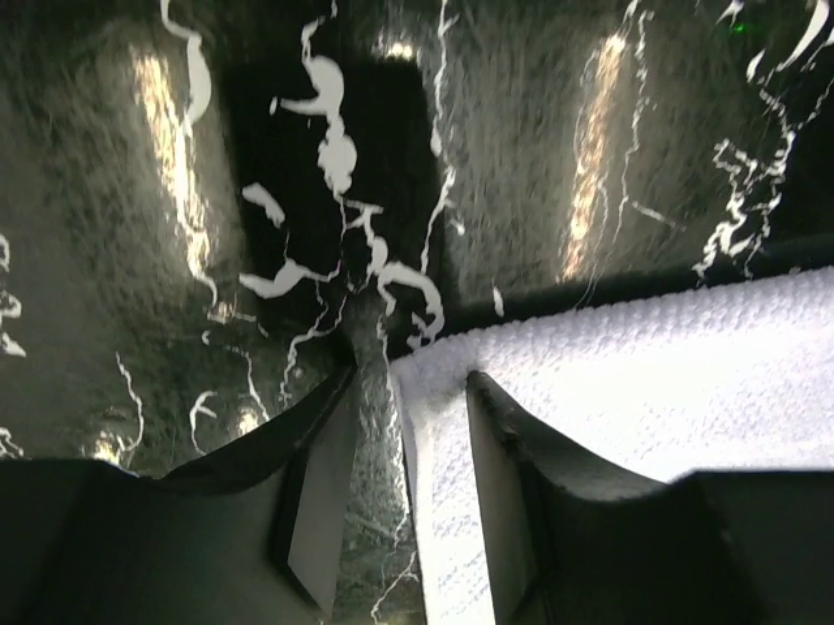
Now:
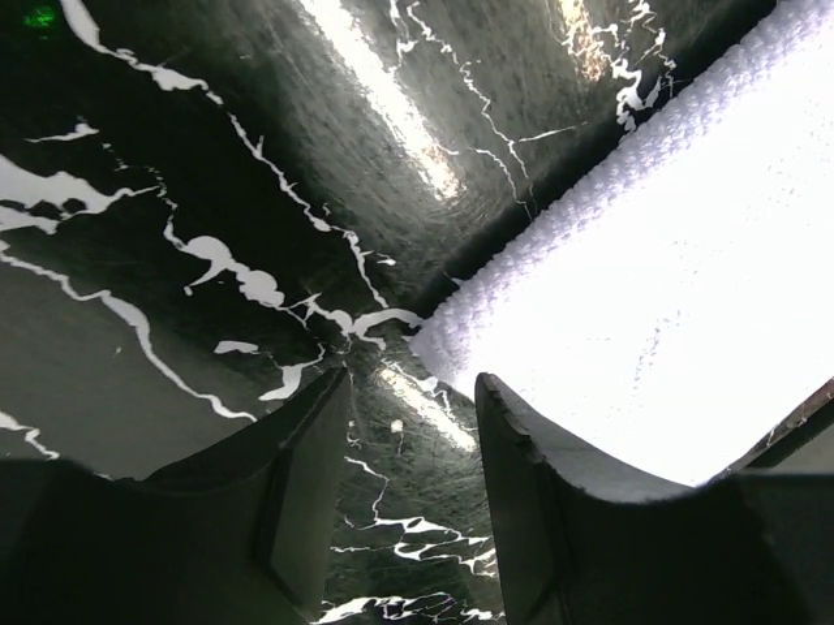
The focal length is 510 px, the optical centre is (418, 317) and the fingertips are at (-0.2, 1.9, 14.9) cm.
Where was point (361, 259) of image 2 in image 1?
[440, 206]
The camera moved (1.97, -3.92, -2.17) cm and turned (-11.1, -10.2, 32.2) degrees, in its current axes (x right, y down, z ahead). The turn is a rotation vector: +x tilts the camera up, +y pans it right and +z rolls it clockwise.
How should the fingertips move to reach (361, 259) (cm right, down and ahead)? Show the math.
In image 1: (440, 206)
Lens distortion: small
With the camera's turn undone = (440, 206) rotated by (11.1, 10.2, -32.2) degrees = (435, 79)
Shift in y = 79 − 259 = -180 px
Pixels from centre = 79 − 317 = -238 px
Depth = (focal length × move down − pixels from centre × move ahead) / shift = (510 × (-3.92) − (-238) × (-2.17)) / (-180) = (-1999.2 − 516.46) / (-180) = -2515.66 / (-180) = 14.0 cm
Right of the camera = (x − centre x) × depth / focal length = (361 − 418) × 14.0 / 510 = -1.6 cm
Down from the camera = (y − centre y) × depth / focal length = (259 − 317) × 14.0 / 510 = -1.6 cm
From the fingertips = (right, down, depth) − fingertips = (-1.6, -1.6, 14.0) − (-0.2, 1.9, 14.9) = (-1.4, -3.5, -0.9) cm
Between the fingers? no
